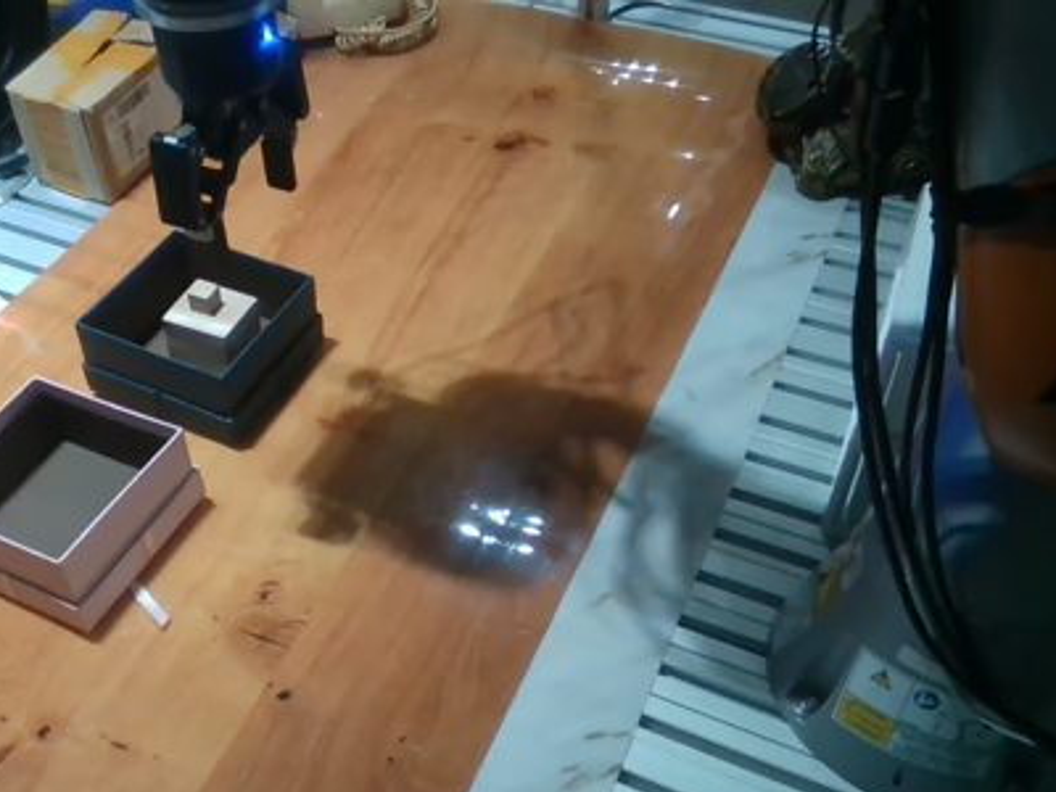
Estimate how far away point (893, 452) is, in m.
0.707
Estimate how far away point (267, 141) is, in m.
0.838
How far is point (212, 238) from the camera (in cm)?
78.8
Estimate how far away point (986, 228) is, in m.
0.495
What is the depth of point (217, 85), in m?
0.719
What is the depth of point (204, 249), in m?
0.793
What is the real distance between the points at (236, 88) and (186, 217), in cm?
8.5
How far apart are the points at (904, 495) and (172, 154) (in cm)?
47.0
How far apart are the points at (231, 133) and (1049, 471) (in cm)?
49.9
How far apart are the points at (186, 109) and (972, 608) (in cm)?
53.7
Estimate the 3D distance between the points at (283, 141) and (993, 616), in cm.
53.4
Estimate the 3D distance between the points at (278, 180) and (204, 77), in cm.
14.8
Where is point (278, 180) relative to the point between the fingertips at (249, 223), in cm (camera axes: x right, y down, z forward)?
1.8, -3.4, 2.1
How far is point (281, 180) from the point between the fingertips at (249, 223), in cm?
4.4
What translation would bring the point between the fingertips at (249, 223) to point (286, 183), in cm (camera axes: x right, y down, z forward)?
2.4, -3.2, 1.9
